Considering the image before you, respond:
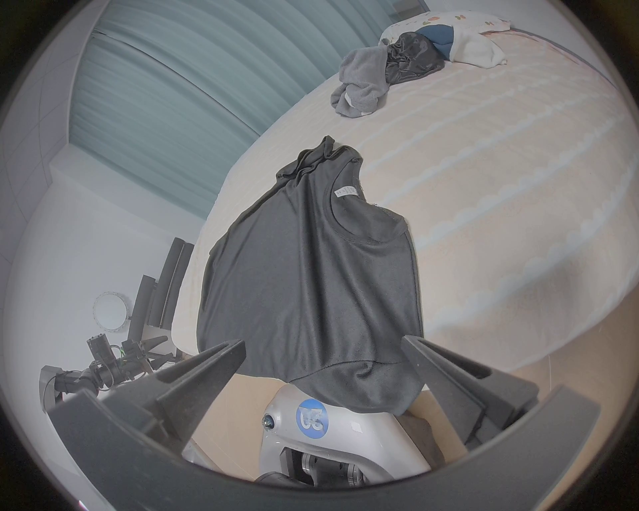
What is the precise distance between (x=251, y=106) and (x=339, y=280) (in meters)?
1.701

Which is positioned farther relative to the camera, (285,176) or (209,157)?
(209,157)

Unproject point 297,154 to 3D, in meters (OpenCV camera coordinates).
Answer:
(-0.061, -0.286, 0.442)

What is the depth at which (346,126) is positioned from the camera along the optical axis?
339 millimetres

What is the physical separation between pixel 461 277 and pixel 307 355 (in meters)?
0.177

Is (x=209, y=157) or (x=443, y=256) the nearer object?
(x=443, y=256)

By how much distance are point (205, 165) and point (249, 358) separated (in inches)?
82.38

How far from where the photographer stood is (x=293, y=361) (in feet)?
0.643

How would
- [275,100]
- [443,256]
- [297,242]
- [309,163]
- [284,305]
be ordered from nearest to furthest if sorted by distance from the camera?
[443,256] < [284,305] < [297,242] < [309,163] < [275,100]

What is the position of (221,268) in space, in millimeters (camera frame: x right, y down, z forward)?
(-282, 36, 460)

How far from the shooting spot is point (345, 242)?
0.215 m

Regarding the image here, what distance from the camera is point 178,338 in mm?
591

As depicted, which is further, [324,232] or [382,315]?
[324,232]

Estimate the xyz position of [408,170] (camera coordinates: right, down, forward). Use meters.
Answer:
(0.118, -0.112, 0.197)

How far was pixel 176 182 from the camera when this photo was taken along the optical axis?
1675 mm

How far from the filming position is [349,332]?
167 mm

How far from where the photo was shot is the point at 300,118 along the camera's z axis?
62.0cm

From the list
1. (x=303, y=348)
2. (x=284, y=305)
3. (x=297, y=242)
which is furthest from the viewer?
(x=297, y=242)

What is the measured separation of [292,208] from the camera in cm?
32.9

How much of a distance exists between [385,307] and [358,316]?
0.093ft

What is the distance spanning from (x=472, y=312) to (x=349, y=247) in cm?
14.5

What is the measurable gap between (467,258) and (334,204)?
0.188 meters

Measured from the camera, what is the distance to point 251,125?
126.9cm
